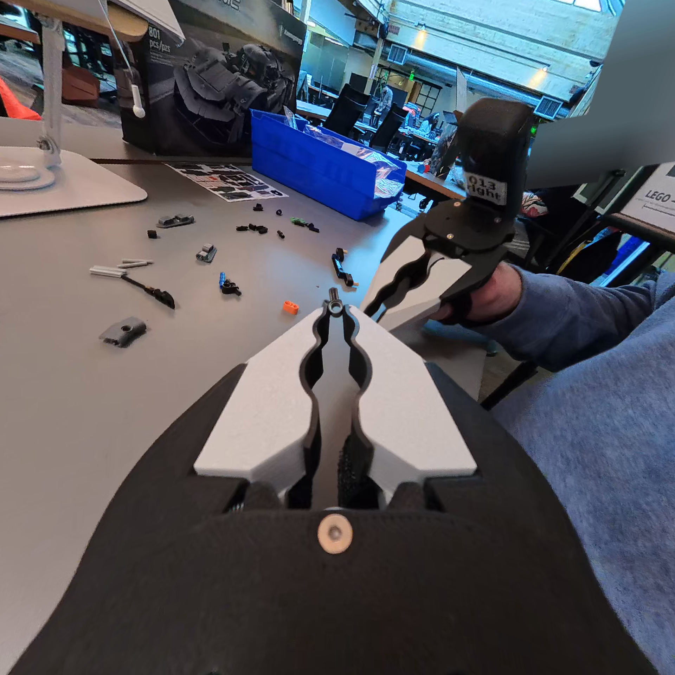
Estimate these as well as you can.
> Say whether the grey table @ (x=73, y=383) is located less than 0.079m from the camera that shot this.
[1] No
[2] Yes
1
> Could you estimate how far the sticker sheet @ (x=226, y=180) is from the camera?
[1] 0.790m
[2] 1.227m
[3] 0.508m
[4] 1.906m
3
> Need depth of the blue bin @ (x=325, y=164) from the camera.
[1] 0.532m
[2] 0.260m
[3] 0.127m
1
